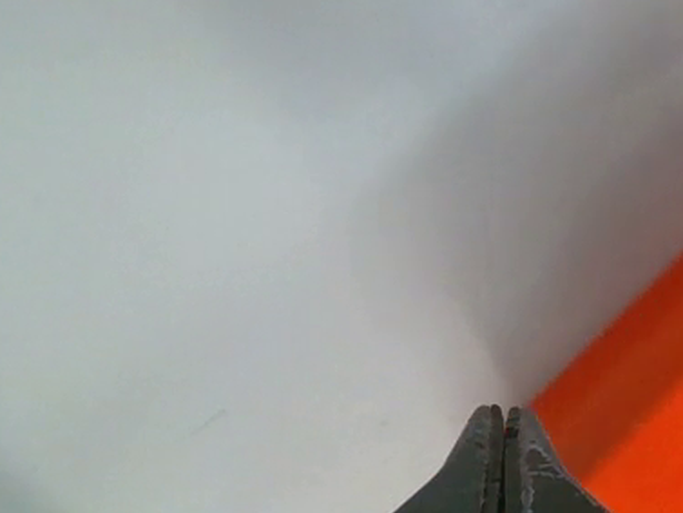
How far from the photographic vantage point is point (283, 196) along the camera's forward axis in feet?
0.625

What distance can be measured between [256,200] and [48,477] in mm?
85

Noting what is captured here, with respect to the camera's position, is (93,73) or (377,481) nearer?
(93,73)

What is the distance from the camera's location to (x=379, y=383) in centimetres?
20.5

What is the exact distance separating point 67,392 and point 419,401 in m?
0.084

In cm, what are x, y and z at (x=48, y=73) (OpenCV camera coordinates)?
(-5.8, -3.7, 18.0)

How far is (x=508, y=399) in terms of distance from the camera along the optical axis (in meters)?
0.210

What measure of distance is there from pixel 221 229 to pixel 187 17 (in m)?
0.046

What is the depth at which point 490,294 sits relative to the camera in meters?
0.202

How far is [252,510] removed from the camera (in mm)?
211

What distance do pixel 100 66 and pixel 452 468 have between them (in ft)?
0.392

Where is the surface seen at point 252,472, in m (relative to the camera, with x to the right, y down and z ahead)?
(-0.022, 0.056, 0.208)

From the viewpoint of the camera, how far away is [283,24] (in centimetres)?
18.1

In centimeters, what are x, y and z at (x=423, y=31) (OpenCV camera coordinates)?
(2.0, -5.1, 18.3)

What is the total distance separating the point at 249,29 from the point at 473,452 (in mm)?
110

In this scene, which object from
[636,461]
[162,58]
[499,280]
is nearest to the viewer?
[636,461]

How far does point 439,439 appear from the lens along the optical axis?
0.694 feet

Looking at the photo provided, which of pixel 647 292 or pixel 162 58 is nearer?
pixel 162 58

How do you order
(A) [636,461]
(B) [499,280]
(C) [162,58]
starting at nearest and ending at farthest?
(A) [636,461], (C) [162,58], (B) [499,280]

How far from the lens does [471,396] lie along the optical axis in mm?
209

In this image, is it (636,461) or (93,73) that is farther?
(93,73)

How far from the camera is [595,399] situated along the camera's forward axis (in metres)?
0.182

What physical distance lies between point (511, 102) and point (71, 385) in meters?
0.124
